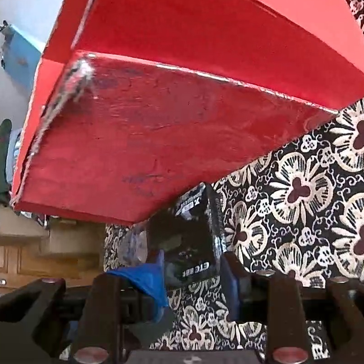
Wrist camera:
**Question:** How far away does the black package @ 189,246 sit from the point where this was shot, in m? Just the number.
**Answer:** 0.220

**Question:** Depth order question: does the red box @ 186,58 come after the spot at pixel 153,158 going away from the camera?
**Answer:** no

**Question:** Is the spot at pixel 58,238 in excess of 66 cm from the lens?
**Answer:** yes

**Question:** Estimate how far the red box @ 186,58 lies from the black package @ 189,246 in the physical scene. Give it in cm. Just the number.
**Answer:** 13.4

